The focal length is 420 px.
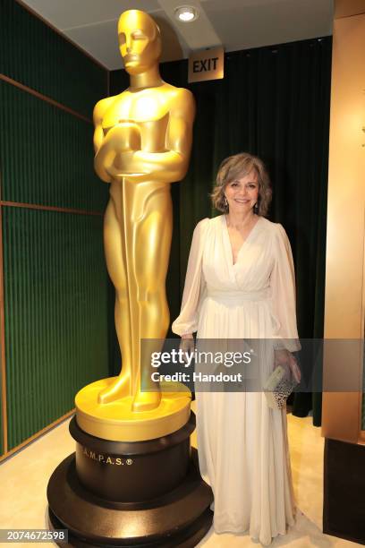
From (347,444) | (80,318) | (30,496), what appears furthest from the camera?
(80,318)

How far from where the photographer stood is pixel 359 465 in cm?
235

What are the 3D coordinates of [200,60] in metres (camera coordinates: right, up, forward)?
(0.13, 1.46, 2.86)

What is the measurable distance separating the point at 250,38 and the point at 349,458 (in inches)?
106

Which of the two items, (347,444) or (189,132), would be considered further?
(347,444)

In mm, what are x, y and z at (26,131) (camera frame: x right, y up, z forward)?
(-928, 848, 2484)

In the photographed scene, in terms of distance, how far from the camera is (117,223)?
78.2 inches

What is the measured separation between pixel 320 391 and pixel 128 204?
1.91m

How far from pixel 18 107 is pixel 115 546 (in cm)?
228

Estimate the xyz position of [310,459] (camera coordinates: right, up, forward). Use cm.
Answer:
(74, -107, 242)

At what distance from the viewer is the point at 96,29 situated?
2.69 metres

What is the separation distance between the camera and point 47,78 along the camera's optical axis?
2.65 metres

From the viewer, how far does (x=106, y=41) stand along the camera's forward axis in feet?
9.37

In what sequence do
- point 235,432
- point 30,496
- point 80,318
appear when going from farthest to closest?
point 80,318 → point 30,496 → point 235,432

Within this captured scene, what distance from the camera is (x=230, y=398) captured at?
168cm

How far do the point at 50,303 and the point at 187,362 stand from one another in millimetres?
1245

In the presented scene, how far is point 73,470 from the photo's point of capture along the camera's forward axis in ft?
6.71

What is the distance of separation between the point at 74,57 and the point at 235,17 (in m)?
1.13

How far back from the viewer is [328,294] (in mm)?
2582

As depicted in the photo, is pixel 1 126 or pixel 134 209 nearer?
pixel 134 209

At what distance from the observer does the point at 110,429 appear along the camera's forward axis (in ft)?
5.77

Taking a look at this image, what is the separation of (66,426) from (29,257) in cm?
118

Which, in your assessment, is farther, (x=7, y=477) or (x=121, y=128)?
(x=7, y=477)
